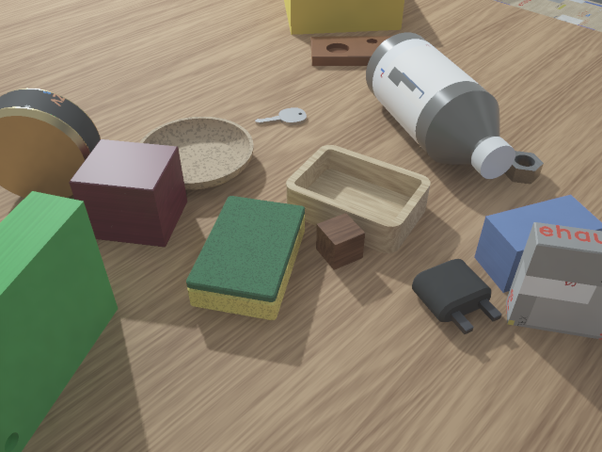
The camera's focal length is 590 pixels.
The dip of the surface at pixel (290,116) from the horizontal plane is 0°.
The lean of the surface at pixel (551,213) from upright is 90°.
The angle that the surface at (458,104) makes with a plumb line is 49°.
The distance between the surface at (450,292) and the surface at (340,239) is 0.080 m.
